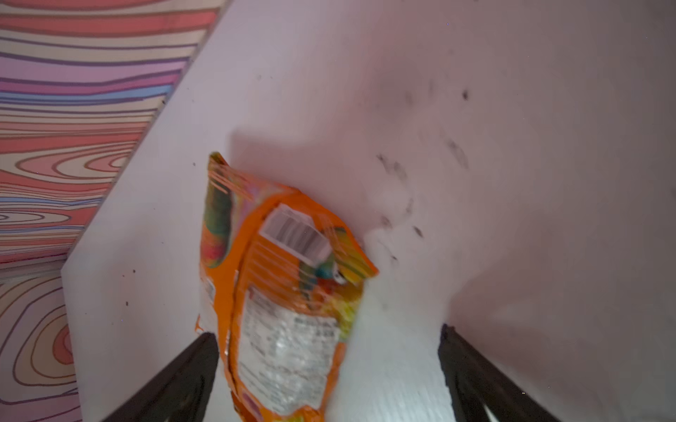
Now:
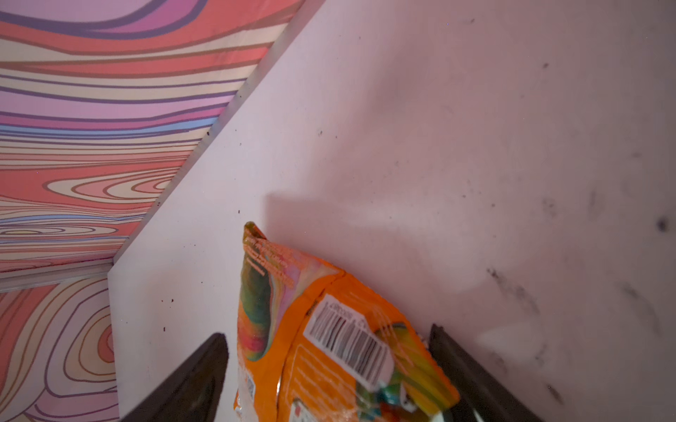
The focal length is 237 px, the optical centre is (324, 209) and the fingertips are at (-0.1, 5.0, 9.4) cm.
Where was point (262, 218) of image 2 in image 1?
[226, 153]
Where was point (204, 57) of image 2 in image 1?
[153, 19]
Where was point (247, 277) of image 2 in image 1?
[211, 199]
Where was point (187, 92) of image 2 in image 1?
[139, 56]
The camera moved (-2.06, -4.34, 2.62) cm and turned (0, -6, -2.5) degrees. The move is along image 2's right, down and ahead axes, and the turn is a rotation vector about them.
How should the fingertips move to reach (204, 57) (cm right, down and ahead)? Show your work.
In image 1: (153, 19)
Lens distortion: small, but non-square pixels can throw off triangulation
Depth ≈ 18.7 cm
Right of the camera ≈ -9.5 cm
Down from the camera ≈ -11.3 cm
From the fingertips = (right, down, depth) - fingertips = (-9.5, -11.3, 18.7) - (-0.1, 5.0, 9.4) = (-9.4, -16.3, 9.3) cm
Between the fingers? no
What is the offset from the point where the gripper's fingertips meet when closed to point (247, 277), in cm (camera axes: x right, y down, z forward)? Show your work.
In image 1: (211, 199)
Lens distortion: small
With the camera's turn undone = (211, 199) rotated by (0, 6, 2.5) degrees = (241, 195)
Shift in y = 195 - 277 = -82 px
Pixels from centre = 195 - 209 = -14 px
Depth = (focal length × move down - pixels from centre × move ahead) / shift = (237 × (-4.34) - (-14) × 2.62) / (-82) = (-1028.58 - (-36.68)) / (-82) = -991.9 / (-82) = 12.1 cm
Right of the camera ≈ -3.9 cm
Down from the camera ≈ 3.3 cm
From the fingertips = (right, down, depth) - fingertips = (-3.9, 3.3, 12.1) - (-0.1, 5.0, 9.4) = (-3.8, -1.7, 2.7) cm
Between the fingers? no
